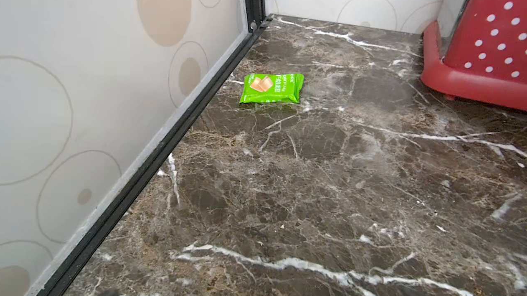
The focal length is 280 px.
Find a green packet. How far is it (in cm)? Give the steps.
Position in the image: (266, 88)
Opposite edges: (244, 88), (301, 88)
Apparent span = 301 − 244 = 57 px
Real span ≈ 7.7 cm
Distance from the camera = focal length × real span / apparent span = 280 × 7.7 / 57 = 37.8 cm
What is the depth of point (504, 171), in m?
0.279
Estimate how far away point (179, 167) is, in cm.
31.6
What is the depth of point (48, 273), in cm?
29.9
